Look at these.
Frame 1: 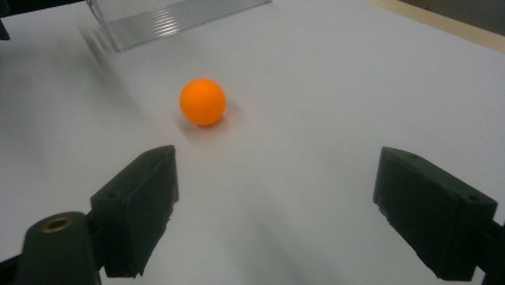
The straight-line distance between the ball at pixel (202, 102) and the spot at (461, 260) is 186 millimeters.
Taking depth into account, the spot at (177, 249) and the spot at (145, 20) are 343 millimeters apart.
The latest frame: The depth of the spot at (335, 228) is 176 millimeters.
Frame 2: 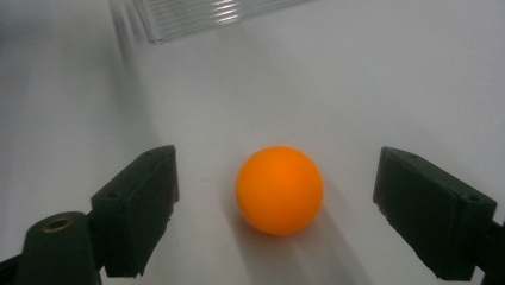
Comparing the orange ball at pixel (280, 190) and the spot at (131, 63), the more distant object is the spot at (131, 63).
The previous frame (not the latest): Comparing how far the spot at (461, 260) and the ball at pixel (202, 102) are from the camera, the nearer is the spot at (461, 260).
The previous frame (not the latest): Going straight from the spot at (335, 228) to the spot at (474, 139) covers 157 millimeters.
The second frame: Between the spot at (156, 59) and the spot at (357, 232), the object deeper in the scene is the spot at (156, 59).
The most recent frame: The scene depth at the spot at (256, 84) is 193 millimeters.
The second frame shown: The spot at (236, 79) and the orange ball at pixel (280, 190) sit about 117 millimeters from each other.
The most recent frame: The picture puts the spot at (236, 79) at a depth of 197 millimeters.
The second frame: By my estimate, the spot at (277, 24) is 236 millimeters from the camera.
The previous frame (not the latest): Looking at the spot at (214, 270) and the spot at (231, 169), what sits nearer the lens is the spot at (214, 270).
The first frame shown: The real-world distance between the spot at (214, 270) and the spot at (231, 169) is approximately 76 millimeters.
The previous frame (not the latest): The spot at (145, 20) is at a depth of 379 millimeters.
